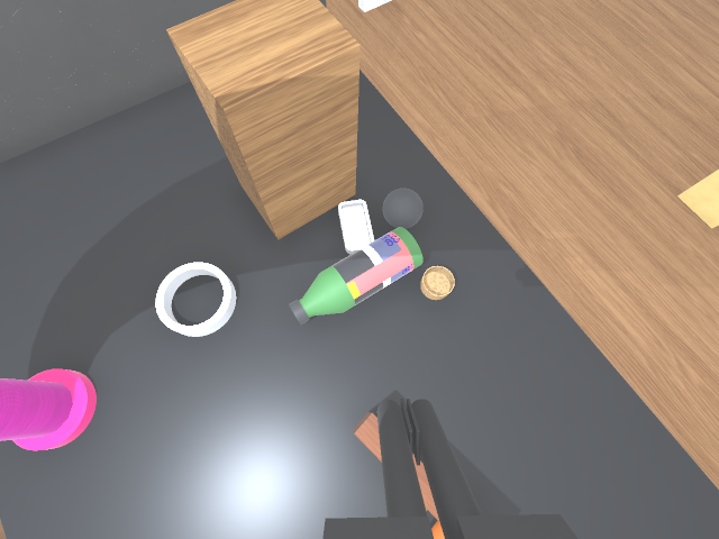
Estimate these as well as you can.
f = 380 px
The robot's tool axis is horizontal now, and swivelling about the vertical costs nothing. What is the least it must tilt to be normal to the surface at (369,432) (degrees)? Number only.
90
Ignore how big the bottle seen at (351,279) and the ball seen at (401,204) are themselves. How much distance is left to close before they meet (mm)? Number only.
6
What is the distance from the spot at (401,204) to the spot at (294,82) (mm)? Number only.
224
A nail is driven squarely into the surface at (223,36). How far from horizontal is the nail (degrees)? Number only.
90
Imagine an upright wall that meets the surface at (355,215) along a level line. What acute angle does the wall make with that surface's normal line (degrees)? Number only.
0
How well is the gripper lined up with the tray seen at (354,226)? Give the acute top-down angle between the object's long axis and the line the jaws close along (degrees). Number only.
80
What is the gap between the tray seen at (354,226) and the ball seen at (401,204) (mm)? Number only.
21
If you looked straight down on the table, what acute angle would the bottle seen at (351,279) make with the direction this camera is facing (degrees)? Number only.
53
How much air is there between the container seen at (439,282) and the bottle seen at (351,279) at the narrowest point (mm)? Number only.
10
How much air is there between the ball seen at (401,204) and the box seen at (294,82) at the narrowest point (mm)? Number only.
49
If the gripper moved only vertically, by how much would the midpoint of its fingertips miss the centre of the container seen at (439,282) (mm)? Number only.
190
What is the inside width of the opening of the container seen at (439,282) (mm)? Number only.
40
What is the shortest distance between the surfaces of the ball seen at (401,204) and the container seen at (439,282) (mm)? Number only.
65
